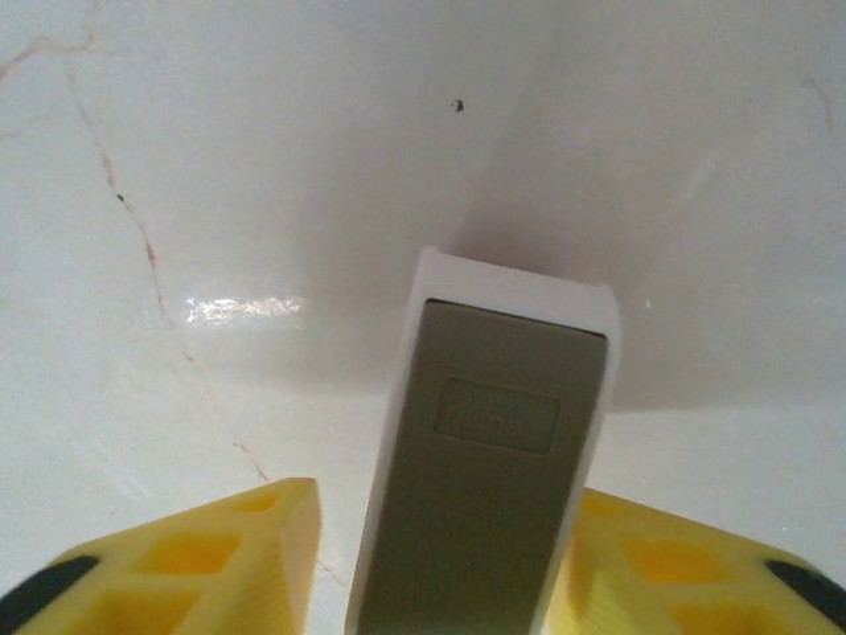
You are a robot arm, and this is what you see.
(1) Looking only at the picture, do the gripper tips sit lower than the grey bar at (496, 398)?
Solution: Yes.
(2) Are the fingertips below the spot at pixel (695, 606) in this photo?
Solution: No.
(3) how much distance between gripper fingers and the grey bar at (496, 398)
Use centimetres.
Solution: About 3.4cm.
